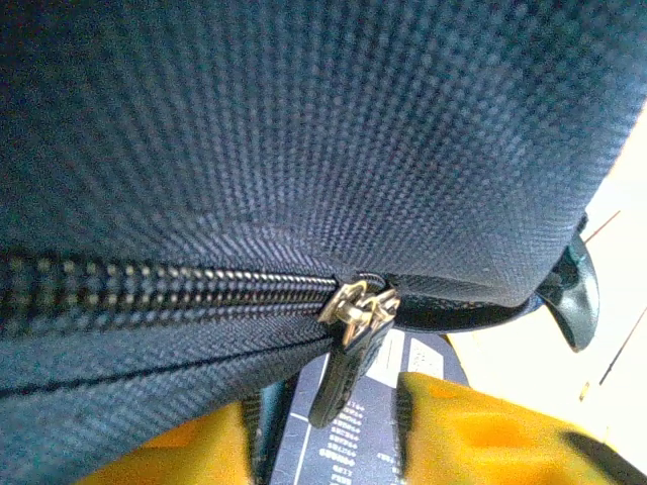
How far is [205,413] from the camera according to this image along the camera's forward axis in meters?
0.07

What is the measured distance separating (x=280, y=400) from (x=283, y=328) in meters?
0.11

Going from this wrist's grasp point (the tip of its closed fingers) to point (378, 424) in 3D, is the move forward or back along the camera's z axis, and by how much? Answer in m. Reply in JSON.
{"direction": "forward", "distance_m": 0.088}

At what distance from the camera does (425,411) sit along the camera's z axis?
0.07m

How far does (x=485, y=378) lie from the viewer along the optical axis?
0.27m

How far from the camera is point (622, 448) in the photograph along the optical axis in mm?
310

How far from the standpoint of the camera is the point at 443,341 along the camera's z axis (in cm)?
22.6

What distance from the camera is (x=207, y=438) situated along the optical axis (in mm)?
63

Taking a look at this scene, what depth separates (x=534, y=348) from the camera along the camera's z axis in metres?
0.30

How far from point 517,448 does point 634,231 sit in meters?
0.55

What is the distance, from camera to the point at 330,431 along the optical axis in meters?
0.17

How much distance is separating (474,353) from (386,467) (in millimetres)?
121

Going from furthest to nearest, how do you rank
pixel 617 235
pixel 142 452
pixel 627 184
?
pixel 627 184
pixel 617 235
pixel 142 452

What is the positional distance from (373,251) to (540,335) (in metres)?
0.29

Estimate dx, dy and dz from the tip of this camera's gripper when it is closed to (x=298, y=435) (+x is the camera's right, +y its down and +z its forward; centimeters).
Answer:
(-1.1, 4.4, 6.9)

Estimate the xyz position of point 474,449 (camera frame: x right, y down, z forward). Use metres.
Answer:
(0.023, 0.031, 0.060)

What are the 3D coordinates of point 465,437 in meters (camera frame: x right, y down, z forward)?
(0.024, 0.033, 0.067)

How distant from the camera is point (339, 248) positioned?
0.08m

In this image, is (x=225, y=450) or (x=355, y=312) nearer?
(x=225, y=450)

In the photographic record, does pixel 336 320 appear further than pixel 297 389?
No

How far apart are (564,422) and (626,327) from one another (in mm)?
422

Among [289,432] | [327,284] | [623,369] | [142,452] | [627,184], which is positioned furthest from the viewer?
[627,184]

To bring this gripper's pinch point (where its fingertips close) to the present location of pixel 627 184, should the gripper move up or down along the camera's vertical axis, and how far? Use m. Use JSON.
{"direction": "up", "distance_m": 0.112}

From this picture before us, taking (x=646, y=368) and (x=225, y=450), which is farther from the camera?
(x=646, y=368)

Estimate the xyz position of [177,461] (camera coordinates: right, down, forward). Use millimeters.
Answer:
(-21, 31, 57)

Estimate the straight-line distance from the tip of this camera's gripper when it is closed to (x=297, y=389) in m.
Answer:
0.08

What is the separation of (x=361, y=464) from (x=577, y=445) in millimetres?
129
